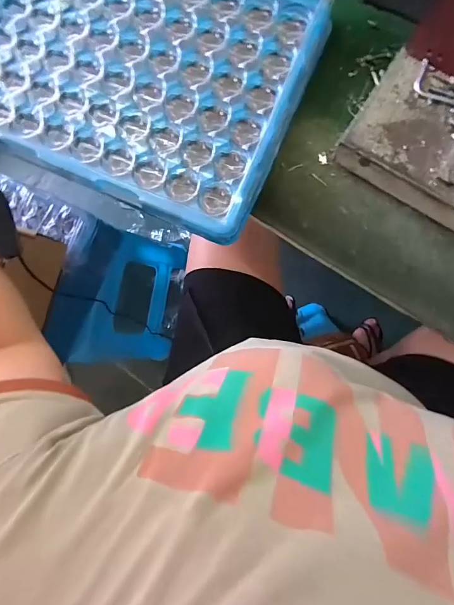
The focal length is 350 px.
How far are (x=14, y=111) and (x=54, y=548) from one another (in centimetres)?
42.6

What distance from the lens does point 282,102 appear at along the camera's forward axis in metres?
0.347

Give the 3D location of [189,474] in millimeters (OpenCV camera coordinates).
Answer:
(-21, 95, 201)

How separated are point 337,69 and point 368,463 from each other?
380 mm

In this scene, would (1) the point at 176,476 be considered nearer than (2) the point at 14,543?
No

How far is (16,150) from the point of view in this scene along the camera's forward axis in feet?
1.175

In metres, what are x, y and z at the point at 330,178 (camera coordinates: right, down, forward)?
(0.109, -0.132, 0.368)

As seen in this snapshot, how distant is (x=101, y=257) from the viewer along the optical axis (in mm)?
649

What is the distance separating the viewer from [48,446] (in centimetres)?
21.4

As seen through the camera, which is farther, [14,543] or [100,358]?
[100,358]

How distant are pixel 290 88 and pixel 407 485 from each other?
0.356 m

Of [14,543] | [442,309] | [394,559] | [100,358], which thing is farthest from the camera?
[100,358]

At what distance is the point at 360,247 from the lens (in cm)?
36.5

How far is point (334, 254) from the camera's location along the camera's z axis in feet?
1.220

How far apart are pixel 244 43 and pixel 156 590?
460 mm

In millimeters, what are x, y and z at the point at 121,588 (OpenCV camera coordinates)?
(-45, 121, 156)

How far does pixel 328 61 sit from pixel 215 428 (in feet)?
1.269

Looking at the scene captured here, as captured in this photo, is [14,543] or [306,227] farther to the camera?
[306,227]

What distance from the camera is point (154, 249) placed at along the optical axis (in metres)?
0.906

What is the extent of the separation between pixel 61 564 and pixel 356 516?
151 mm

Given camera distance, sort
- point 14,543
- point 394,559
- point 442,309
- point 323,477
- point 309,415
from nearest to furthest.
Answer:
point 14,543
point 394,559
point 323,477
point 309,415
point 442,309

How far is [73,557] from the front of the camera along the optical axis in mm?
163

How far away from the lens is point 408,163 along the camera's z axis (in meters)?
0.313
